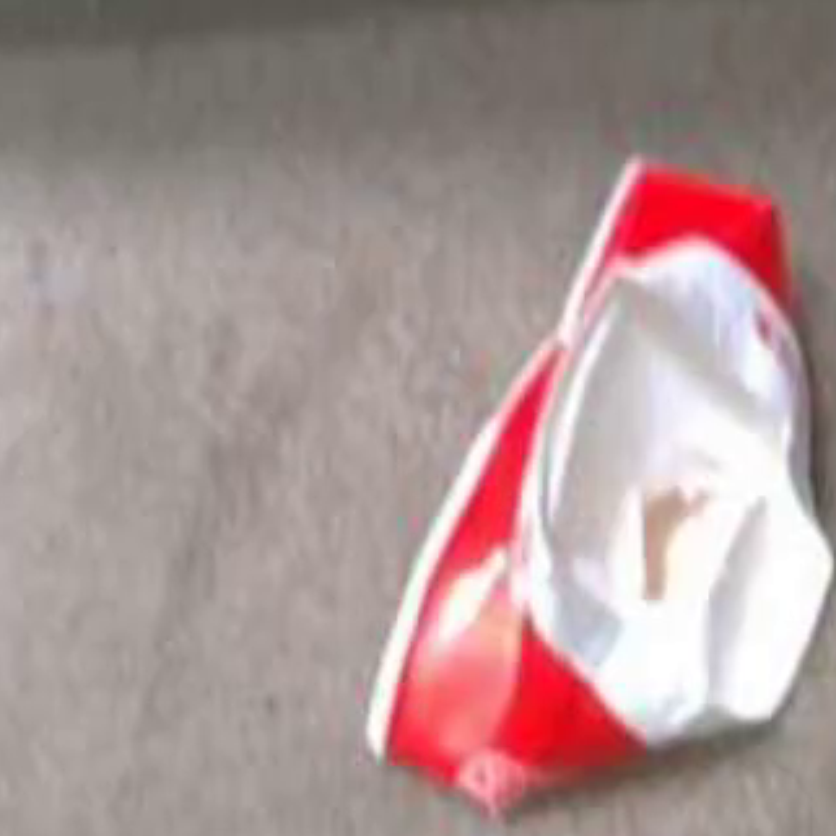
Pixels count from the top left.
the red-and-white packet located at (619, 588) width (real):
10.7 cm
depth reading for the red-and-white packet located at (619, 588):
35.3 cm
